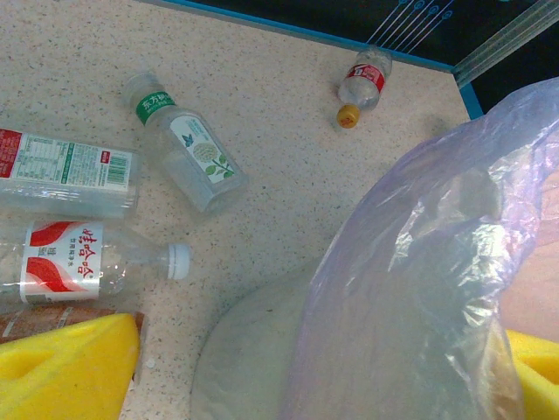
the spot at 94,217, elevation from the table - 39 millimetres
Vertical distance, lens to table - 345 millimetres
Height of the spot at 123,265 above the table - 48 millimetres
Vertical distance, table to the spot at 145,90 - 35 millimetres
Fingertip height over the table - 256 millimetres
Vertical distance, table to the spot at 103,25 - 0 millimetres
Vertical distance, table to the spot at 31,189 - 55 millimetres
